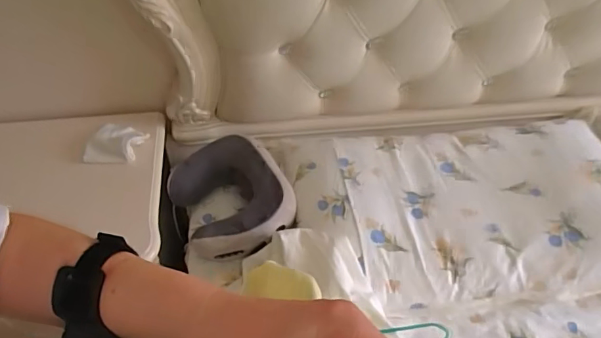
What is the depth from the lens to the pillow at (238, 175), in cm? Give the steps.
Edge pixels: (188, 242), (288, 180)
Actual size across the line of sight ≈ 25.5 cm
Size in pixels = √((288 − 188)² + (242 − 180)²) = 118 px
Focal length ≈ 490 px
Distance from the camera = focal length × actual size ÷ size in pixels = 490 × 25.5 ÷ 118 = 105.9 cm
